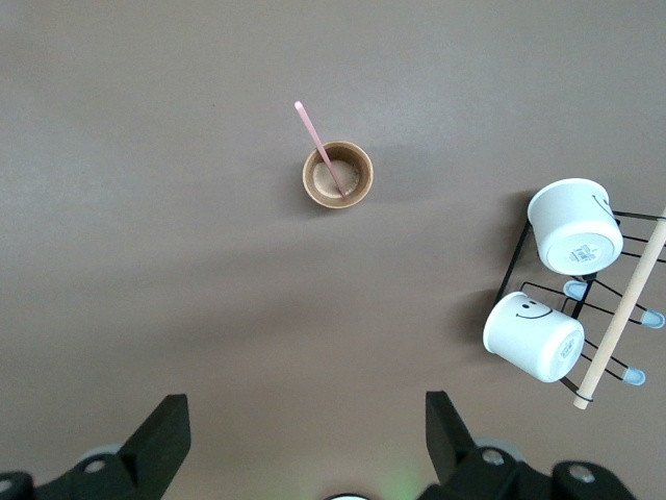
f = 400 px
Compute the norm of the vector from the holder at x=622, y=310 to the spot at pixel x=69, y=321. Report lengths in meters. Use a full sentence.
The holder at x=622, y=310 and the spot at pixel x=69, y=321 sit about 0.771 meters from each other.
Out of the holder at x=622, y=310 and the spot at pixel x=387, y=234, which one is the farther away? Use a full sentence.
Between the spot at pixel x=387, y=234 and the holder at x=622, y=310, the one that lies farther from the camera is the spot at pixel x=387, y=234.
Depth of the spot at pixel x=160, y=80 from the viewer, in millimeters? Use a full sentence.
Looking through the camera, the spot at pixel x=160, y=80 is about 566 millimeters away.
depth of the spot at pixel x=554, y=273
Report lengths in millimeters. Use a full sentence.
Looking through the camera, the spot at pixel x=554, y=273 is about 608 millimeters away.
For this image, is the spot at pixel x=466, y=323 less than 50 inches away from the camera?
Yes
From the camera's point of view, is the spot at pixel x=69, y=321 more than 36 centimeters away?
Yes
